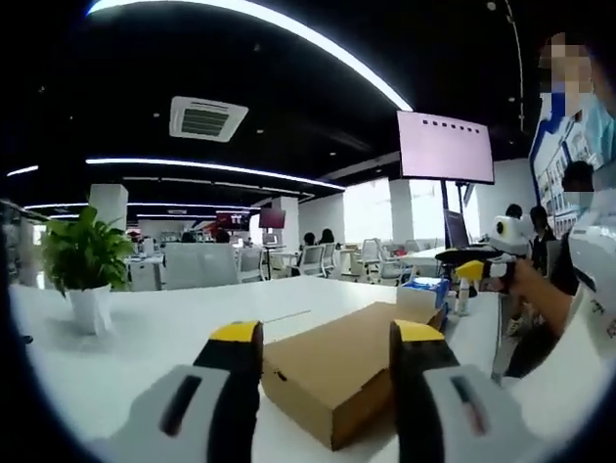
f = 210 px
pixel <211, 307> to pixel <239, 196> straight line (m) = 5.88
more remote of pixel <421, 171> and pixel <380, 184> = pixel <380, 184>
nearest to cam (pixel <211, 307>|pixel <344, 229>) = pixel <211, 307>
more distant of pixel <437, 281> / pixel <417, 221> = pixel <417, 221>
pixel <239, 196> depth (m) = 6.10
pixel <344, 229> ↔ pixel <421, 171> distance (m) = 4.87
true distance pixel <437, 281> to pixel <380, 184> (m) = 5.12
